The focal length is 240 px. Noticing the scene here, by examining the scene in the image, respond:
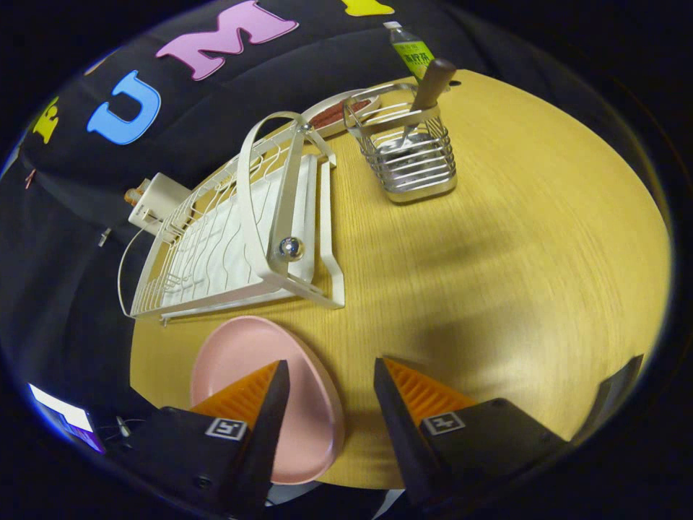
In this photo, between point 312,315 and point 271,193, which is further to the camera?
point 271,193

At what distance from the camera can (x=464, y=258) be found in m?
0.168

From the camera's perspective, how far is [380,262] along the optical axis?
0.204m

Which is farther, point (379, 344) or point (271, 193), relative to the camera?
point (271, 193)

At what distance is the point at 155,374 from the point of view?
32.3 centimetres

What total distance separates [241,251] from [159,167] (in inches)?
25.47

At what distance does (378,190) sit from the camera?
0.248 m

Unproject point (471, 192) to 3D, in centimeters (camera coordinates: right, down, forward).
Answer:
(11.7, -7.3, 19.1)

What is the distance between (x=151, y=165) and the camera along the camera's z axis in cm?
53.4

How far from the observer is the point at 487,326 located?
0.137 meters

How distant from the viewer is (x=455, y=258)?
172 mm

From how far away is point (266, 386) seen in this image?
0.344ft

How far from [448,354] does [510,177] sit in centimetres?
19.2

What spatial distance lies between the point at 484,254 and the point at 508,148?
6.39 inches

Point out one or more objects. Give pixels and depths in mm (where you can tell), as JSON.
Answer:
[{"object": "green-labelled bottle", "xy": [410, 49]}, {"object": "spoon", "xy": [429, 90]}, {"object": "metal wire basket", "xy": [411, 159]}, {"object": "wooden table", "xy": [512, 252], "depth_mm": 150}, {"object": "pink plate", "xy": [238, 361], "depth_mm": 215}, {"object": "white box", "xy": [155, 202], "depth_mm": 419}]

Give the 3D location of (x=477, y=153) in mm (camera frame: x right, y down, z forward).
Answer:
(146, -136, 207)

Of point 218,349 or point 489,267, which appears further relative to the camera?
point 218,349

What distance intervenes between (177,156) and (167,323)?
1.971ft
